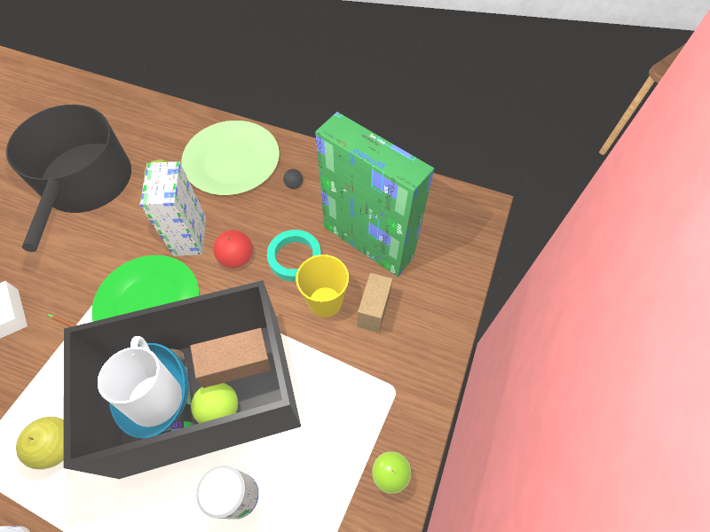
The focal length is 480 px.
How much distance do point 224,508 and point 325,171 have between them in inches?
21.20

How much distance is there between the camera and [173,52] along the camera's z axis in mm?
2557

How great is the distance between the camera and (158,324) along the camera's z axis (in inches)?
30.14

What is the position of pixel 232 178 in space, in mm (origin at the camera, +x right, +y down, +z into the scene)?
(-269, -193, 1059)

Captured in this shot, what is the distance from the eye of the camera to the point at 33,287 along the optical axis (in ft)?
3.066

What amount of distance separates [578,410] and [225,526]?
54.7 cm

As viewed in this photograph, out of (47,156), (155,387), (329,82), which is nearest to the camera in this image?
(155,387)

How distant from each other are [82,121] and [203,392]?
2.251 ft

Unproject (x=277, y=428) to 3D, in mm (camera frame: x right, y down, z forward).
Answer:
(-125, 263, 775)

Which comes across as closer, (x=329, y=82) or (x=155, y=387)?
(x=155, y=387)

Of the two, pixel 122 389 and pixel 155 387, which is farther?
pixel 122 389

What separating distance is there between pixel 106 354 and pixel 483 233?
744 millimetres

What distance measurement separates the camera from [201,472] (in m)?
0.779

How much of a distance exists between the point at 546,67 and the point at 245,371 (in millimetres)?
2437

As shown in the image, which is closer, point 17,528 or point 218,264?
point 17,528

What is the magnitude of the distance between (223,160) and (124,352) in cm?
55.2

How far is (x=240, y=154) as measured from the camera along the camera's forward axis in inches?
42.99

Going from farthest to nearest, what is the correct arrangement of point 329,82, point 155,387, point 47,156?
1. point 329,82
2. point 47,156
3. point 155,387

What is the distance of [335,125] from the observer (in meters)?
0.765

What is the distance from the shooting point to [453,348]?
2.890 feet

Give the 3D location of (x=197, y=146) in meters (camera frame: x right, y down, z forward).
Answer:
(-0.357, -0.271, 1.088)

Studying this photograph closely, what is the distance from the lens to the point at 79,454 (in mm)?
654

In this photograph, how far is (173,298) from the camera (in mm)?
920
